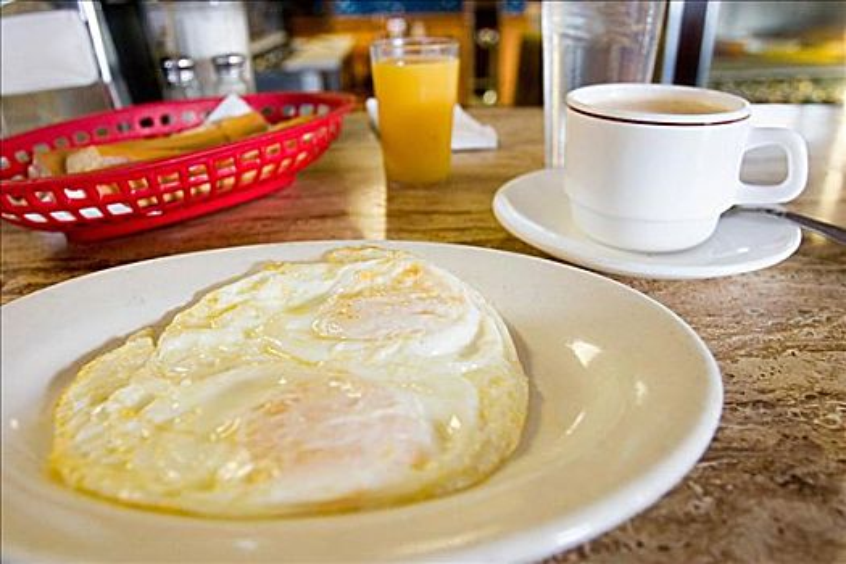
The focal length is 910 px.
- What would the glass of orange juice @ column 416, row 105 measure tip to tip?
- about 8.9 cm
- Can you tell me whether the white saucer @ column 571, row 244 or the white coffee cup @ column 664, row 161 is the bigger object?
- the white saucer
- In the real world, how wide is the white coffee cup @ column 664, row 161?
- about 7.5 cm
